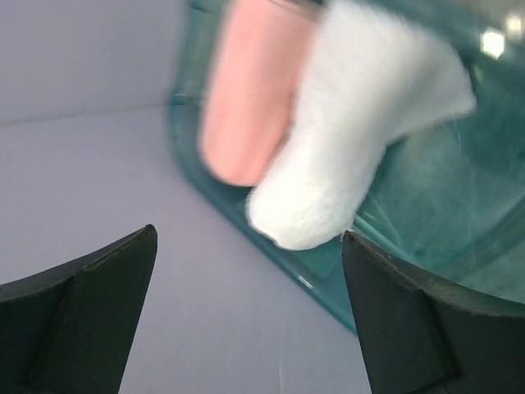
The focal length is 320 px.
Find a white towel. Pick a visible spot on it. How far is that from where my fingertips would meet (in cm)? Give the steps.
Where the fingertips would meet: pixel (248, 237), depth ≈ 14.9 cm
White towel: pixel (383, 80), depth ≈ 23.3 cm
Forward = object depth − fingertip depth = 23.3 − 14.9 = 8.4 cm
Right of the fingertips ≈ 9.5 cm
Down from the fingertips ≈ -10.4 cm
Distance = √(forward² + right² + down²) = √(8.4² + 9.5² + (-10.4)²) = 16.4 cm
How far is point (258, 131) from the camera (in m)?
0.316
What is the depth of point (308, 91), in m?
0.270
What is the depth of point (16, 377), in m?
0.067
